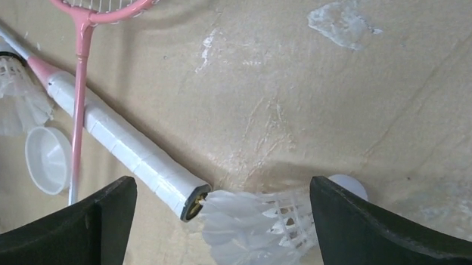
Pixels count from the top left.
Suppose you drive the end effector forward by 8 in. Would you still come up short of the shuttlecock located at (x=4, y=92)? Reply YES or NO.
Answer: NO.
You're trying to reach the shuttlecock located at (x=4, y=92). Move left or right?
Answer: Relative to the end effector, the shuttlecock located at (x=4, y=92) falls on the left.
